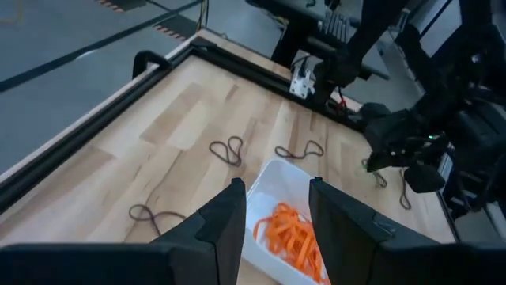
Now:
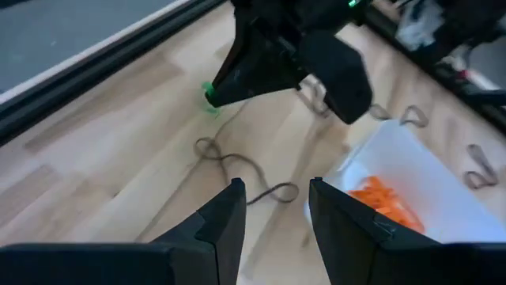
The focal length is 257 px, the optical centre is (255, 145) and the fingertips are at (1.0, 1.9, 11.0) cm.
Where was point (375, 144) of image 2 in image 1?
[269, 177]
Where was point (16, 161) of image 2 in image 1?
out of view
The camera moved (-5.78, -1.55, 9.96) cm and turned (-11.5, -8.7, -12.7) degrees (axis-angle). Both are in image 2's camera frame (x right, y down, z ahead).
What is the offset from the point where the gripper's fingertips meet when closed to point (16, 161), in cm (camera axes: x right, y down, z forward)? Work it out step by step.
Match in image 1: out of view, so can't triangulate
Depth by eye: about 21.0 cm
Right of the camera: about -19.7 cm
Down from the camera: about 1.4 cm
From the fingertips = (right, down, depth) - fingertips = (-19.7, 1.4, 21.0) - (1.0, 1.9, 11.0) = (-20.7, -0.5, 10.0) cm
Between the fingers? no
